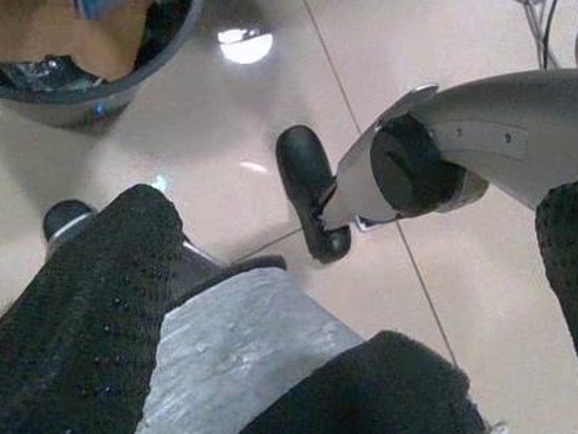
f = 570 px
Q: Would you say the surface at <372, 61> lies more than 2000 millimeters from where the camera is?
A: No.
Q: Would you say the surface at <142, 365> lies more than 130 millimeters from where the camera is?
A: No.
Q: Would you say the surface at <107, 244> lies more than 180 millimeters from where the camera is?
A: No.
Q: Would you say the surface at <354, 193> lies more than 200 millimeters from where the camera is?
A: Yes.
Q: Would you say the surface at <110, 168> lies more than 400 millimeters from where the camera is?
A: Yes.
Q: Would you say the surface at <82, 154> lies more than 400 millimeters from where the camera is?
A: Yes.
